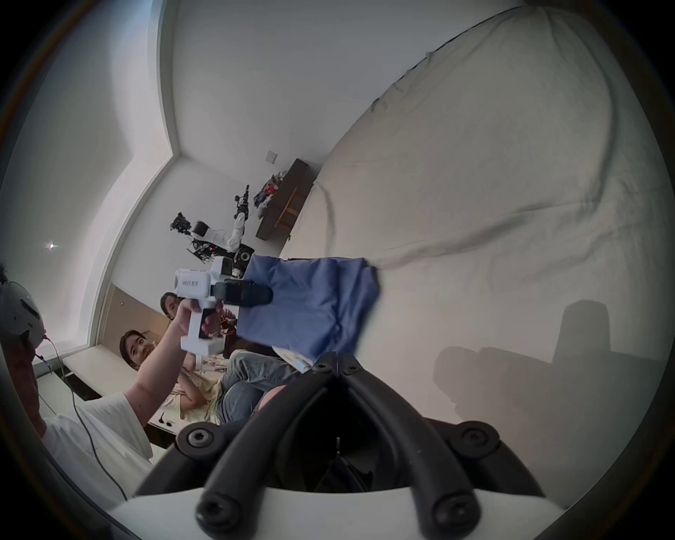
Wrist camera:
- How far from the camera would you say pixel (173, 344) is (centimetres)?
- Roughly 33 cm
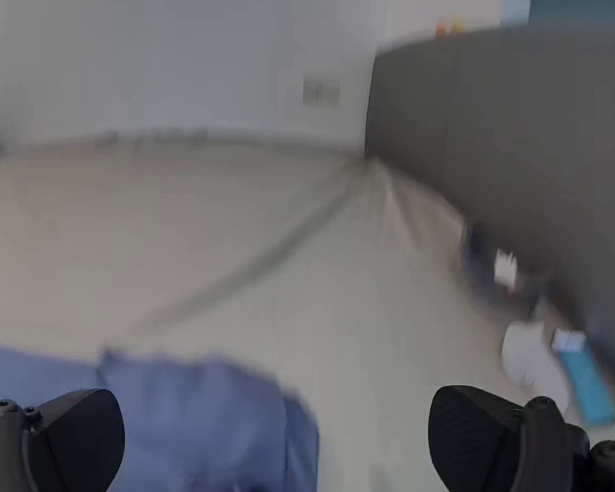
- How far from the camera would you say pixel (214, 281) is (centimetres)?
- Roughly 41 cm
